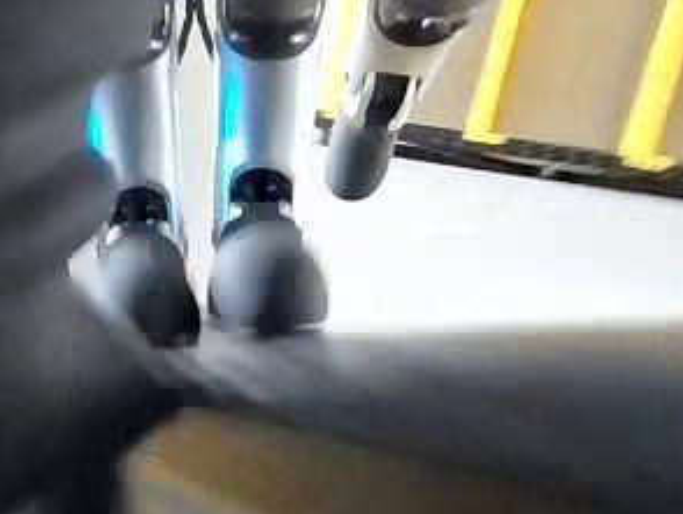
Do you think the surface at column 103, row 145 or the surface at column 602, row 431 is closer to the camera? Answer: The surface at column 602, row 431
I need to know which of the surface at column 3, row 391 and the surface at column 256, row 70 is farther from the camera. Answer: The surface at column 256, row 70
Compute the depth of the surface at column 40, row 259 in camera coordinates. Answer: 6.3 centimeters
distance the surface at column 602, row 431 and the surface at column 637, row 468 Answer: 0.6 centimeters
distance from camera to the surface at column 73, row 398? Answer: 7.5 centimeters
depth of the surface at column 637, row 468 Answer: 8.4 centimeters
